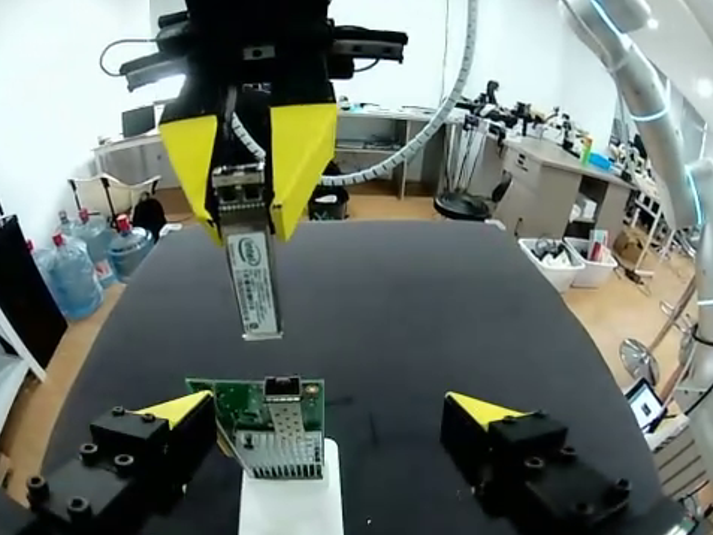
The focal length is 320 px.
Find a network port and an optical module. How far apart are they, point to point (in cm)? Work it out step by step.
Network port: at (284, 390), depth ≈ 13.1 cm
Optical module: at (253, 284), depth ≈ 11.3 cm
Difference across the image ≈ 4.7 cm
Depth difference = 13.1 - 11.3 = 1.8 cm
Total distance = √(difference across the image² + depth difference²) = √(4.7² + 1.8²) = 5.0 cm
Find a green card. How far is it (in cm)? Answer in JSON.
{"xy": [226, 398], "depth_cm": 14.2}
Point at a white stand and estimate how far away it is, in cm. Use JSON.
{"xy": [290, 529], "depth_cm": 18.1}
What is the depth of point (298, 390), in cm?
13.2
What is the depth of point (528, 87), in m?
2.162
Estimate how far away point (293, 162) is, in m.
0.110
